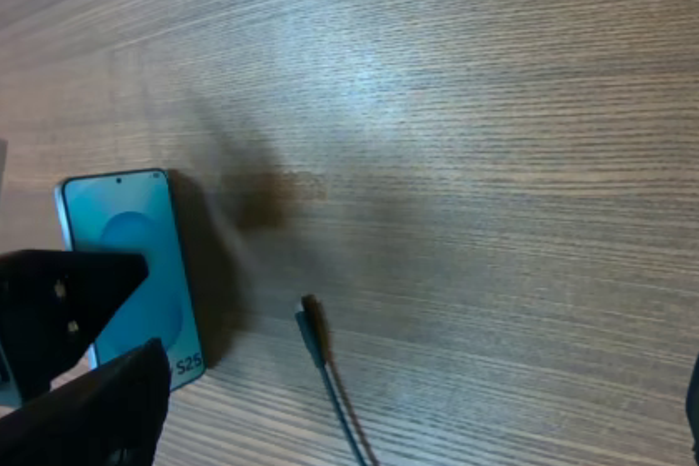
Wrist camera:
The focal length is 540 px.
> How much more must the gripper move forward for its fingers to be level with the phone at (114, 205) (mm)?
222 millimeters
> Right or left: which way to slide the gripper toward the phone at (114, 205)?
Left
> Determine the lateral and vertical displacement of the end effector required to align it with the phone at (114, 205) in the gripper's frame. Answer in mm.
Left by 197 millimeters / down by 83 millimeters
